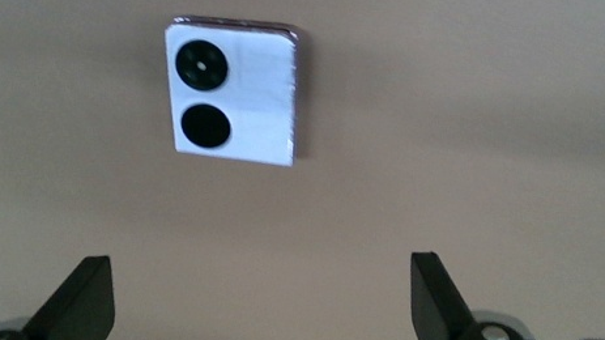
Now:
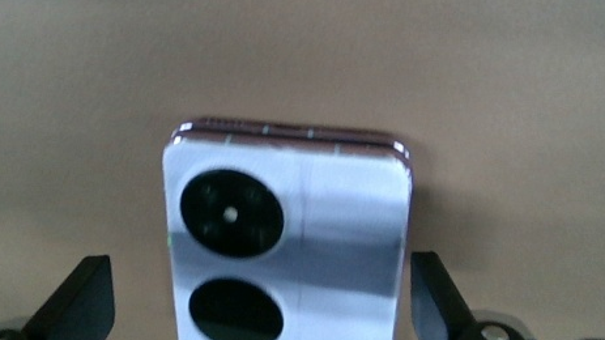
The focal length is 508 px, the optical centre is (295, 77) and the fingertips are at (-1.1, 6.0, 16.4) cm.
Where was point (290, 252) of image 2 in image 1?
[233, 87]
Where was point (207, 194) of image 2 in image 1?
[188, 54]
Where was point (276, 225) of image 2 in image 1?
[225, 72]
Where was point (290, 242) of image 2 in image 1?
[233, 81]
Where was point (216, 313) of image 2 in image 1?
[195, 125]
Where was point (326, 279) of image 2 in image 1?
[252, 102]
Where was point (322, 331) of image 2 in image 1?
[251, 133]
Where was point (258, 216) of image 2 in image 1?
[215, 67]
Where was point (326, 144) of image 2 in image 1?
[250, 28]
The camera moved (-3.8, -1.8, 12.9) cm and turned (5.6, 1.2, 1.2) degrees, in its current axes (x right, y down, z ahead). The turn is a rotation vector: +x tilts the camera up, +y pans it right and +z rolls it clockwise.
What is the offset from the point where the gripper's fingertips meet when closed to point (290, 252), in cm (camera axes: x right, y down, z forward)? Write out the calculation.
In image 1: (233, 87)
Lens distortion: small
Corrected for the turn = (233, 87) rotated by (-5.6, -1.2, -1.2) degrees = (222, 138)
Parallax in y = 138 - 252 = -114 px
Pixels from centre = 138 - 77 = 61 px
Depth = (focal length · move down - pixels from centre · move ahead) / parallax = (508 · (-1.8) - 61 · 12.9) / (-114) = (-914.4 - 786.9) / (-114) = -1701.3 / (-114) = 14.9 cm
Right of the camera = (x - centre x) · depth / focal length = (290 - 295) · 14.9 / 508 = -0.1 cm
Down from the camera = (y - centre y) · depth / focal length = (252 - 77) · 14.9 / 508 = 5.1 cm
From the fingertips = (right, down, depth) - fingertips = (-0.1, 5.1, 14.9) - (-1.1, 6.0, 16.4) = (1.0, -0.9, -1.5) cm
Would closing now pinch that exact spot? yes
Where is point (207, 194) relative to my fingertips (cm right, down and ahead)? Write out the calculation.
In image 1: (188, 54)
Lens distortion: small
Corrected for the turn = (188, 54) rotated by (-5.6, -1.2, -1.2) degrees = (177, 106)
Parallax in y = 106 - 194 = -88 px
Pixels from centre = 106 - 77 = 29 px
Depth = (focal length · move down - pixels from centre · move ahead) / parallax = (508 · (-1.8) - 29 · 12.9) / (-88) = (-914.4 - 374.1) / (-88) = -1288.5 / (-88) = 14.6 cm
Right of the camera = (x - centre x) · depth / focal length = (207 - 295) · 14.6 / 508 = -2.5 cm
Down from the camera = (y - centre y) · depth / focal length = (194 - 77) · 14.6 / 508 = 3.4 cm
From the fingertips = (right, down, depth) - fingertips = (-2.5, 3.4, 14.6) - (-1.1, 6.0, 16.4) = (-1.4, -2.6, -1.8) cm
Would closing now pinch that exact spot? no
